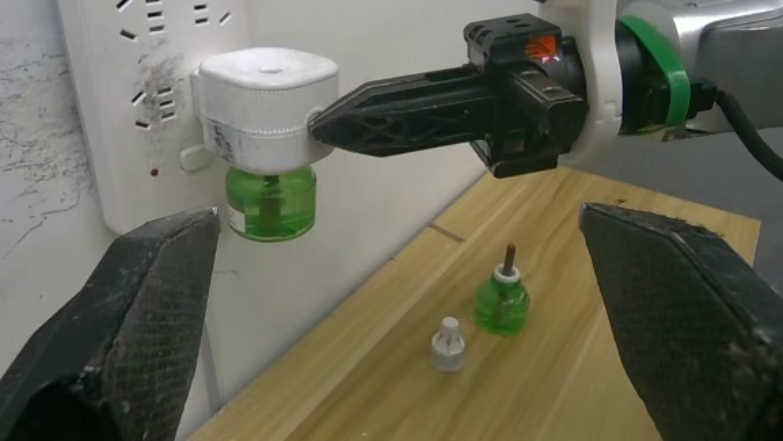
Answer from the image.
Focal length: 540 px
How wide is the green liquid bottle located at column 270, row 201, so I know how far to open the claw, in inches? approximately 1.4 in
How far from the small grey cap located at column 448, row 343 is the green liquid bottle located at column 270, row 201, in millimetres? approximately 229 mm
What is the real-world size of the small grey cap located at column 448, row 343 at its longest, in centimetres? approximately 3.9 cm
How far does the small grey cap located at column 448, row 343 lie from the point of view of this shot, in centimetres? approximately 39.1 cm
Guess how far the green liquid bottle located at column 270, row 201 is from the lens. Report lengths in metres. approximately 0.218 m
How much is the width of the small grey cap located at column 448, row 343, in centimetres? approximately 2.5 cm
